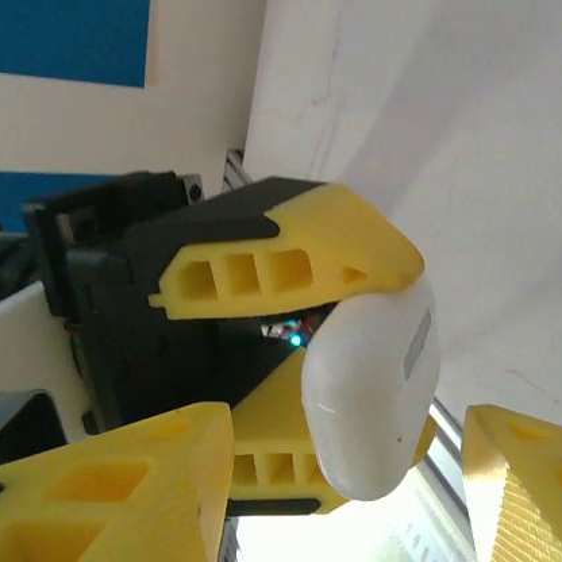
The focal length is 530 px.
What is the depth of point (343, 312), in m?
0.12
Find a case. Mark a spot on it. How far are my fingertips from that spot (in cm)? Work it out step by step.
Where the fingertips would meet: at (348, 428), depth ≈ 9.4 cm
Case: at (373, 393), depth ≈ 10.2 cm
Ahead = object depth − fingertip depth = 10.2 − 9.4 = 0.8 cm
Right of the fingertips ≈ 0.5 cm
Down from the fingertips ≈ -0.4 cm
Straight-line distance = √(ahead² + right² + down²) = √(0.8² + 0.5² + (-0.4)²) = 1.0 cm
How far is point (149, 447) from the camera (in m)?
0.07
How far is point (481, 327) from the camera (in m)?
0.35
